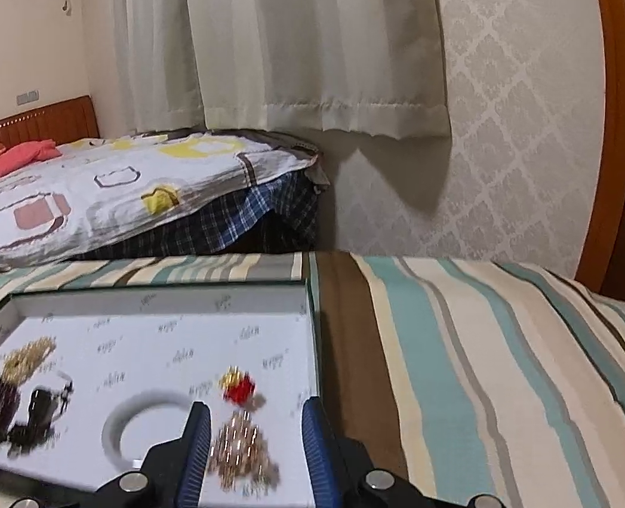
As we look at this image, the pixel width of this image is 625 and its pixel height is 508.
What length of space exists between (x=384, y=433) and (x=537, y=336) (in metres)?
0.20

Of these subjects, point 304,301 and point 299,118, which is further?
point 299,118

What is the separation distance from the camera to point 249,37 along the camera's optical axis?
871 millimetres

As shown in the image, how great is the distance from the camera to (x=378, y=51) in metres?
0.67

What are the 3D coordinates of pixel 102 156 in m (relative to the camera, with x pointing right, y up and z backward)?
(-0.730, 0.385, -1.137)

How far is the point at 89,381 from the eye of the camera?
0.23m

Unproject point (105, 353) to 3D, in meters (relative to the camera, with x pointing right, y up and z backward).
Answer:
(-0.175, -0.080, -0.267)

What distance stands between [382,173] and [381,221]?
0.424ft

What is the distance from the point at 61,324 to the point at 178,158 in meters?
0.69

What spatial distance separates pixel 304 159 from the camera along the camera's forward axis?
97.0 cm

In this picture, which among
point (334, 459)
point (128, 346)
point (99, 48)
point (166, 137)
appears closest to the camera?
point (334, 459)

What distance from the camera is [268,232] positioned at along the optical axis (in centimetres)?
94.9

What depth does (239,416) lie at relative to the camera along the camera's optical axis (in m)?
0.20

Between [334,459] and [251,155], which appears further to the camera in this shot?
[251,155]

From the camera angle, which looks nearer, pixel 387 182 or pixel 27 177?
pixel 387 182

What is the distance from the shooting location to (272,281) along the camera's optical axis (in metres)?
0.32

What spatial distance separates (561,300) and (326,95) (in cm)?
72.7

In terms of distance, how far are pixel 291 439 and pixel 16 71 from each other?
2950 millimetres

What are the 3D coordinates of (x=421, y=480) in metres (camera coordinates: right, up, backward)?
(0.067, -0.123, -0.172)

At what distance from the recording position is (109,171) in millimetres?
831

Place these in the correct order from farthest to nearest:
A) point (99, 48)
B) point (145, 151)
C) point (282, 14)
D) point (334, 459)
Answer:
point (99, 48) > point (145, 151) > point (282, 14) > point (334, 459)

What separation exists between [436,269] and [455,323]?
0.15m

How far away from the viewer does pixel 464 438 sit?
0.656ft
